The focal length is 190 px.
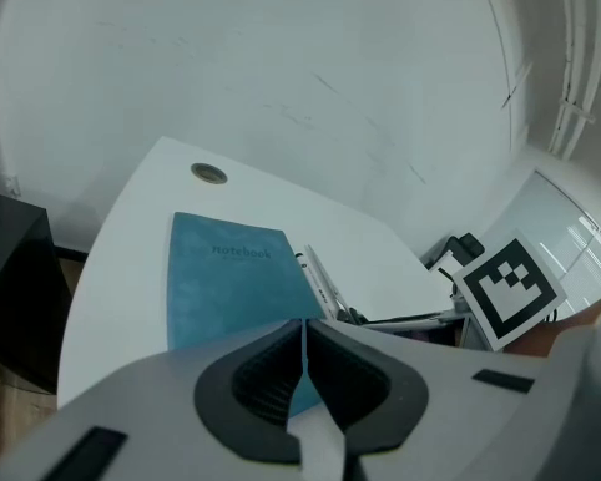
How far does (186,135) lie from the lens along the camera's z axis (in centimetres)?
47.2

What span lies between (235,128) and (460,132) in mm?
1313

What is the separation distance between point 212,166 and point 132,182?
0.541 ft

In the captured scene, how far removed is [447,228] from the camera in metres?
1.76

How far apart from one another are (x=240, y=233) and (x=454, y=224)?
2.40 metres

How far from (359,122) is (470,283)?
2.442 feet

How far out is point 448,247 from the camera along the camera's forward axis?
1858 millimetres

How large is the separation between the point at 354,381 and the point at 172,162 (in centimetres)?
36.3

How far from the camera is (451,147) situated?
92.9 cm

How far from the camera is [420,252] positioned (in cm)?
183.8

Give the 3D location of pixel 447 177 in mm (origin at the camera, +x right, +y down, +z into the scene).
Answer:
(1077, -446, 1125)

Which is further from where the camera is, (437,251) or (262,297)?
(437,251)

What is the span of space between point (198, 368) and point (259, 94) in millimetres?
648

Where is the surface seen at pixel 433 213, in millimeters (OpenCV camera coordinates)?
(1127, -213, 1390)

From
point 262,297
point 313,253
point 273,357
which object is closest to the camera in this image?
point 273,357

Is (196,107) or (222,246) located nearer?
(222,246)

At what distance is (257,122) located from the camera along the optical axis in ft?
1.74

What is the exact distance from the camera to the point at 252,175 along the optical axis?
1.319ft

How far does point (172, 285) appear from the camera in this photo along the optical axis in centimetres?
13.5

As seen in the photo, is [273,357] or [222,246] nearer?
[273,357]

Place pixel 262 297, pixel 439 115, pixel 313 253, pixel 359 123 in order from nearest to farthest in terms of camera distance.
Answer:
pixel 262 297 < pixel 313 253 < pixel 359 123 < pixel 439 115

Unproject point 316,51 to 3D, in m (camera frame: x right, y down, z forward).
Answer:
(0.047, -0.581, 0.419)

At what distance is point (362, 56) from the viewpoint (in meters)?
0.46
